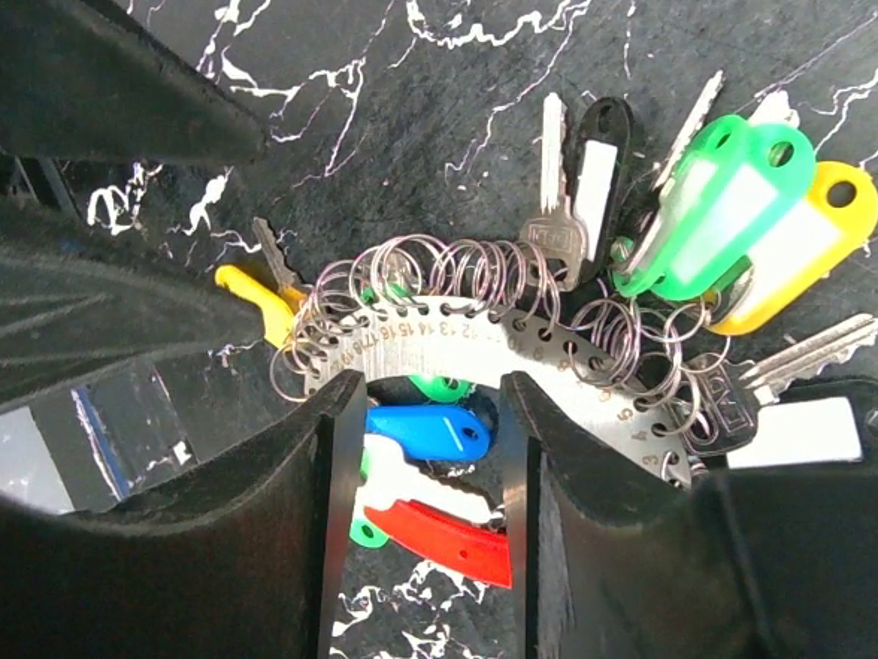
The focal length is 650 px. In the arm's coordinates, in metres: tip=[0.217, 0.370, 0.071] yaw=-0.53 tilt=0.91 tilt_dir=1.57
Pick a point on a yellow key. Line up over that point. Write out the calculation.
Yellow key: pixel (823, 229)
Where the gripper would land: (505, 355)
Offset right in the image ≈ 0.076 m
Offset up in the image ≈ 0.035 m
Image right, in the arm's axes = (cos(yaw), sin(yaw)) = (cos(-0.53), sin(-0.53)) = (0.863, -0.506)
Image up, in the arm's axes = (-sin(yaw), cos(yaw)) = (0.506, 0.863)
Move = offset right × image right + offset up × image up = 0.076 × (0.863, -0.506) + 0.035 × (0.506, 0.863) = (0.083, -0.008) m
Target = tip + move = (0.217, 0.370) + (0.083, -0.008) = (0.300, 0.362) m
Length of the move = √(0.083² + (-0.008)²) = 0.083 m
Lined up to begin with (within 0.02 m)? 0.083 ≥ 0.02, so no
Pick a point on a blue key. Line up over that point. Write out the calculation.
Blue key: pixel (436, 431)
Where the gripper would land: (505, 355)
Offset right in the image ≈ -0.029 m
Offset up in the image ≈ -0.029 m
Image right, in the arm's axes = (cos(yaw), sin(yaw)) = (cos(-0.53), sin(-0.53)) = (0.863, -0.506)
Image up, in the arm's axes = (-sin(yaw), cos(yaw)) = (0.506, 0.863)
Move = offset right × image right + offset up × image up = -0.029 × (0.863, -0.506) + (-0.029) × (0.506, 0.863) = (-0.040, -0.010) m
Target = tip + move = (0.217, 0.370) + (-0.040, -0.010) = (0.177, 0.360) m
Length of the move = √((-0.040)² + (-0.010)²) = 0.041 m
Lined up to begin with (within 0.02 m)? 0.041 ≥ 0.02, so no
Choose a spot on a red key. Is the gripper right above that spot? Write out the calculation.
Red key: pixel (463, 547)
Where the gripper would land: (505, 355)
Offset right in the image ≈ -0.022 m
Offset up in the image ≈ -0.067 m
Image right, in the arm's axes = (cos(yaw), sin(yaw)) = (cos(-0.53), sin(-0.53)) = (0.863, -0.506)
Image up, in the arm's axes = (-sin(yaw), cos(yaw)) = (0.506, 0.863)
Move = offset right × image right + offset up × image up = -0.022 × (0.863, -0.506) + (-0.067) × (0.506, 0.863) = (-0.053, -0.047) m
Target = tip + move = (0.217, 0.370) + (-0.053, -0.047) = (0.164, 0.323) m
Length of the move = √((-0.053)² + (-0.047)²) = 0.071 m
Lined up (within 0.02 m)? 0.071 ≥ 0.02, so no
